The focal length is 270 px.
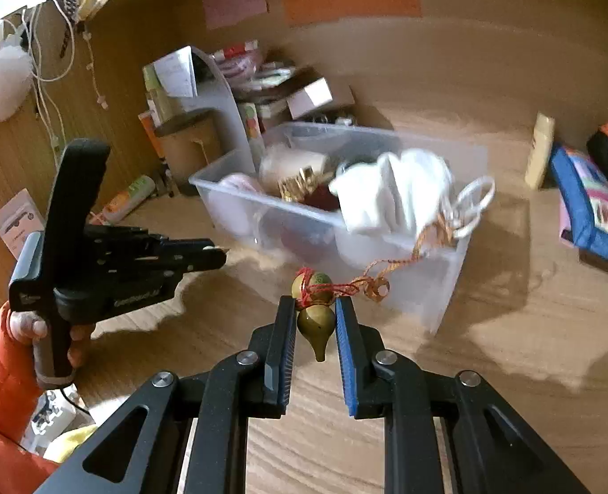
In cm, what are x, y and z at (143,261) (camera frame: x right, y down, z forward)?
(-11.3, 1.1, 17.1)

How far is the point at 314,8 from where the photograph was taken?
292 mm

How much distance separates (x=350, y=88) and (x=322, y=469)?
17.58 inches

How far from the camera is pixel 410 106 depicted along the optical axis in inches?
13.29

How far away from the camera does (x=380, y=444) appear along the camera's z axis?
0.413ft

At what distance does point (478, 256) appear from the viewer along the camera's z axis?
214 mm

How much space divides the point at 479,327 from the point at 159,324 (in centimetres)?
26.7

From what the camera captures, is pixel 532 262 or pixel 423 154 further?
pixel 532 262

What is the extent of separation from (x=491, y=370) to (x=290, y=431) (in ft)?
0.452

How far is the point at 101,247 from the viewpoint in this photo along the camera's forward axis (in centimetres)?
17.6

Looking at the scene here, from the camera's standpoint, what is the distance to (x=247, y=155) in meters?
0.308

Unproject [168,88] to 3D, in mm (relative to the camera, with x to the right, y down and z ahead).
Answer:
(-213, -243, 337)

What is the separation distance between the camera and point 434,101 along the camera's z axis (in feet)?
1.027

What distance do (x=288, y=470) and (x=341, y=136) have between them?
32.1 cm

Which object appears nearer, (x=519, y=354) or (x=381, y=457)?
(x=381, y=457)

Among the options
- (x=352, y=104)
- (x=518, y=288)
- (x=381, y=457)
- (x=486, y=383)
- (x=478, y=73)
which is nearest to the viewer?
(x=486, y=383)

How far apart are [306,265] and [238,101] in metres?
0.269

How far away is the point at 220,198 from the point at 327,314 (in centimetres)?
17.4

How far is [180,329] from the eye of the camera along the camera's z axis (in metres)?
0.215

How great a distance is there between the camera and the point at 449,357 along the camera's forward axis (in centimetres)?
15.7

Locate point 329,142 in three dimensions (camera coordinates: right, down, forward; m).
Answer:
(0.031, -0.129, 0.321)

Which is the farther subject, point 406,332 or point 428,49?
point 428,49

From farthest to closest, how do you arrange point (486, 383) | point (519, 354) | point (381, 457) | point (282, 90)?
point (282, 90)
point (519, 354)
point (381, 457)
point (486, 383)
